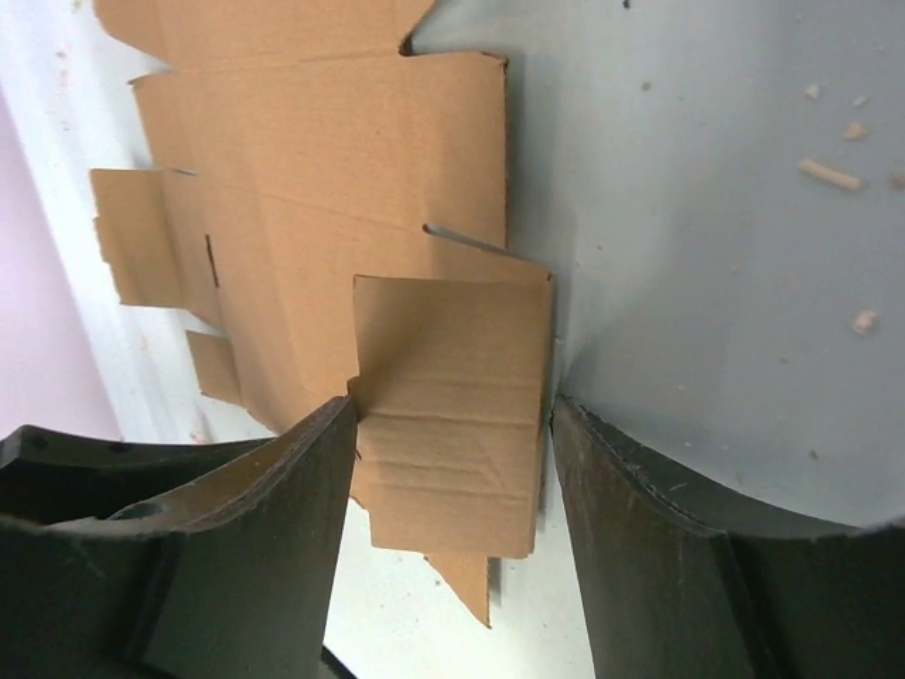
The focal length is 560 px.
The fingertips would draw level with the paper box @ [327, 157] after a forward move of 9 cm.
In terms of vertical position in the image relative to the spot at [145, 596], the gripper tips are further up.
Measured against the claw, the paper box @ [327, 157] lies left.
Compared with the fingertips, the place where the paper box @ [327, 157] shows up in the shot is higher.
